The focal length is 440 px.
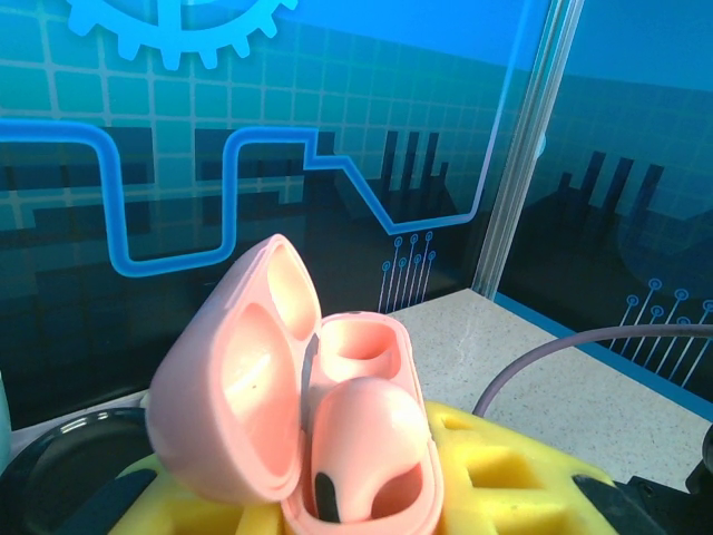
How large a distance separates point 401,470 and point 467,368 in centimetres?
59.9

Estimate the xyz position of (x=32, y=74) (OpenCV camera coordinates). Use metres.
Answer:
(-0.250, -0.149, 0.332)

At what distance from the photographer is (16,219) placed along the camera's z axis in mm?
361

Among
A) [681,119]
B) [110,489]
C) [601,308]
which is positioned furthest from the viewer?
[601,308]

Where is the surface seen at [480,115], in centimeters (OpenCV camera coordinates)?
(20.0, -24.4, 69.7)

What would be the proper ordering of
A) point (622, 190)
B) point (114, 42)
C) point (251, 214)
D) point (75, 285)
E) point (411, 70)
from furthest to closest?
point (622, 190), point (411, 70), point (251, 214), point (75, 285), point (114, 42)

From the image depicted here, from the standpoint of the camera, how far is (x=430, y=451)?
2.39 inches

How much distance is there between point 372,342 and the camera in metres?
0.095

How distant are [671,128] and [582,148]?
125 mm

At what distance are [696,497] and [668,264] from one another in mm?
580

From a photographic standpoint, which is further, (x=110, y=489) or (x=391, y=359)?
(x=391, y=359)

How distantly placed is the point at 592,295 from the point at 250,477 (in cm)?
81.6

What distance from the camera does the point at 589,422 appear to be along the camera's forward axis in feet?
1.798

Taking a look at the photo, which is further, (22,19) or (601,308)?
(601,308)

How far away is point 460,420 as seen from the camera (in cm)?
7.6

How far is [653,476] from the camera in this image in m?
0.481

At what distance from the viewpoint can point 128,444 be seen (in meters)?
0.407

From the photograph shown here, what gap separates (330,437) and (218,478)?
0.014m

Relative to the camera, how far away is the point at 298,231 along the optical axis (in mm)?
556

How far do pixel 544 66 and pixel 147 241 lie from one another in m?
0.667

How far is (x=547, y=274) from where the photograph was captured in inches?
31.60

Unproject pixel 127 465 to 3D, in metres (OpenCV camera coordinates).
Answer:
(-0.207, 0.180, 0.389)

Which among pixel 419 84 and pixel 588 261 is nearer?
pixel 419 84
